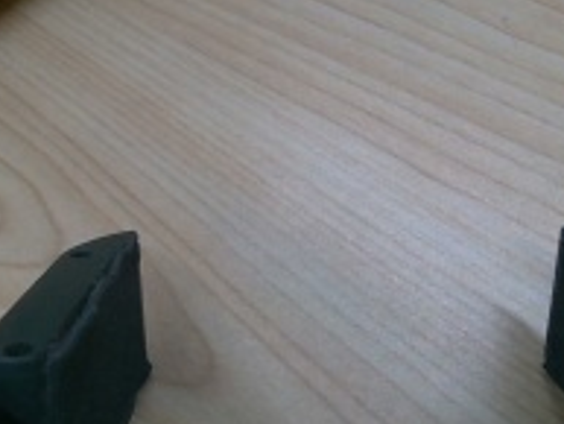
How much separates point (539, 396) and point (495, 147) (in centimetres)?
5.1

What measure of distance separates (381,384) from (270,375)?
0.74 inches

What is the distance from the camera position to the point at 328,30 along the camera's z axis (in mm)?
149

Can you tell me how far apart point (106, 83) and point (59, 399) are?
9.3 centimetres

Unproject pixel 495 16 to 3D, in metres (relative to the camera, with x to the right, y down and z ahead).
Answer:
(0.051, -0.046, 0.150)

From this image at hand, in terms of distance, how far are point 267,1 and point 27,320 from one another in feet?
0.36

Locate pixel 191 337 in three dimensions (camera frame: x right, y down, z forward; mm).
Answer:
(-16, 22, 111)

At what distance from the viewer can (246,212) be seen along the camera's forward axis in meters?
0.12

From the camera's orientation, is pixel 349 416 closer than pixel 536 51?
Yes

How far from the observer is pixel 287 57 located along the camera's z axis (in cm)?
14.5

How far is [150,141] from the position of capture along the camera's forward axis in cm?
13.3

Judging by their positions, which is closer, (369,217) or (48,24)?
(369,217)

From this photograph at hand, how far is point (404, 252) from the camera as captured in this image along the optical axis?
11.9 cm

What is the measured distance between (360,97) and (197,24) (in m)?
0.04

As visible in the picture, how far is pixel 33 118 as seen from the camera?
13.6 cm

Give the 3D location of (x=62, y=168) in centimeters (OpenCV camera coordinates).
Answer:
(-4.4, -0.9, 13.0)

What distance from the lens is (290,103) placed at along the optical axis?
0.452ft

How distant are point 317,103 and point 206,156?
0.088ft

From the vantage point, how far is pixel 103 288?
0.250 feet

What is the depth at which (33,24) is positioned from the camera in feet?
0.50

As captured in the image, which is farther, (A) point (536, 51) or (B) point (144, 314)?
(A) point (536, 51)
